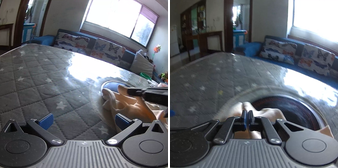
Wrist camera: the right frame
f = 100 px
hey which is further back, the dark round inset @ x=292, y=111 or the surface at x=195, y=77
the surface at x=195, y=77
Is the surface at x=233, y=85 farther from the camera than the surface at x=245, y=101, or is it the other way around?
the surface at x=233, y=85
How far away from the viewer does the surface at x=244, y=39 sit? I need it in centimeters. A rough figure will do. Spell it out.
three hundred forty-six centimetres
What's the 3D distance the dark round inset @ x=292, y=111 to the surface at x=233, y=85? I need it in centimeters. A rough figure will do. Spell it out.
twenty-one centimetres
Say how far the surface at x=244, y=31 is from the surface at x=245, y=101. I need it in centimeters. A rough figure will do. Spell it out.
three hundred fifty-nine centimetres
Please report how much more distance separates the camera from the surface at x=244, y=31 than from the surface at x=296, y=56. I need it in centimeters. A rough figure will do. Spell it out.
one hundred sixty-three centimetres
